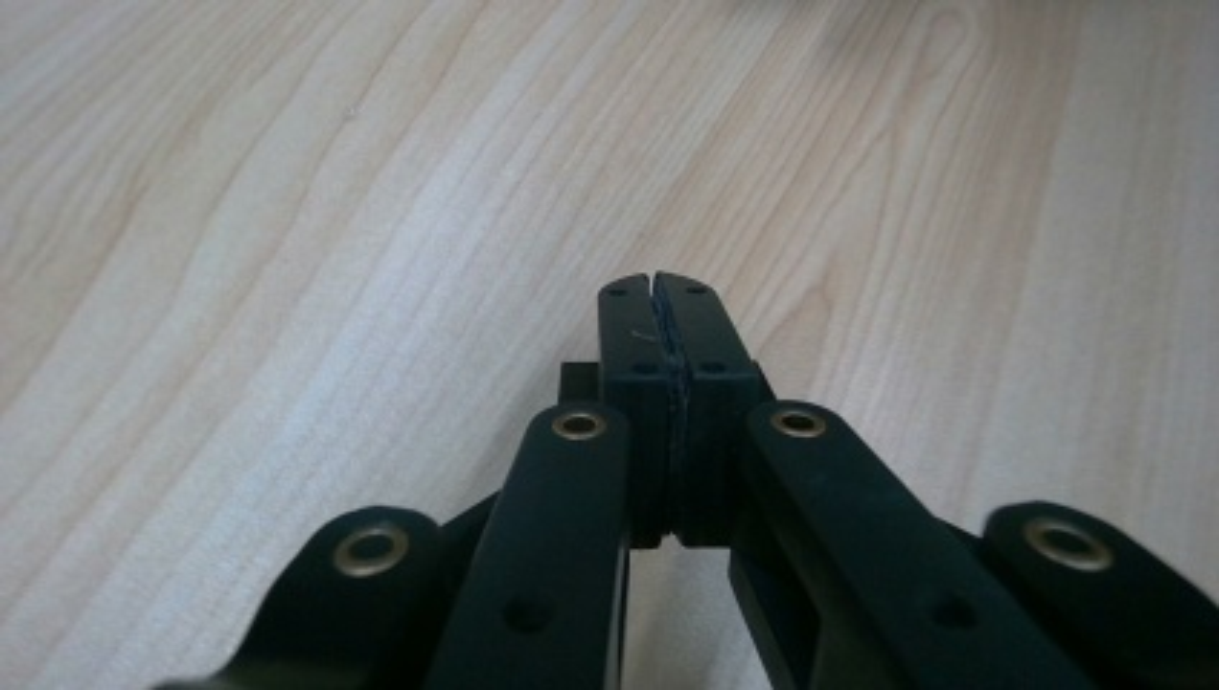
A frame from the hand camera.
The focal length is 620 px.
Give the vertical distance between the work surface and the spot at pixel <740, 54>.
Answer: 0.0 centimetres
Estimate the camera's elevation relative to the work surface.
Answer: 10.8 centimetres
